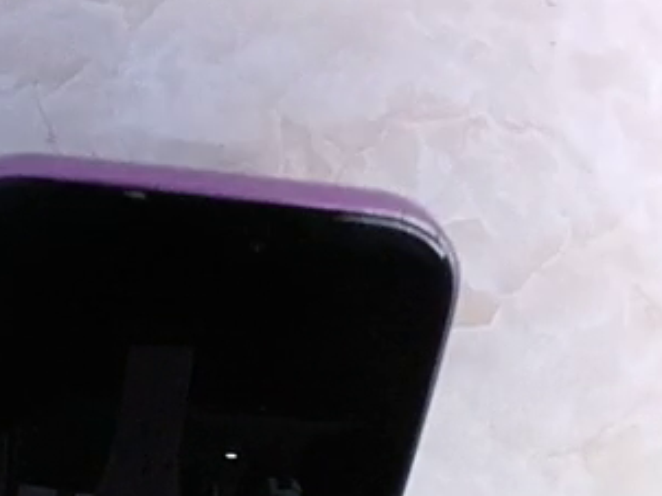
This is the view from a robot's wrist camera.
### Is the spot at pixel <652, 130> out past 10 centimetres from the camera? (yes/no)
yes

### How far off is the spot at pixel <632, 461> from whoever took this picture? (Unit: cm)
Roughly 20.8 centimetres from the viewpoint.

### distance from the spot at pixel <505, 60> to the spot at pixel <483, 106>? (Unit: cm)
I'd say 2.0 centimetres.

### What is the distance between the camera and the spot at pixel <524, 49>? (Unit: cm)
That's 24.0 centimetres.

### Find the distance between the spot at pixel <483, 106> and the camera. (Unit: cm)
Around 23.1 centimetres.

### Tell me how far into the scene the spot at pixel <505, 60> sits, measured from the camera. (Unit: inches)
I'd say 9.3 inches.

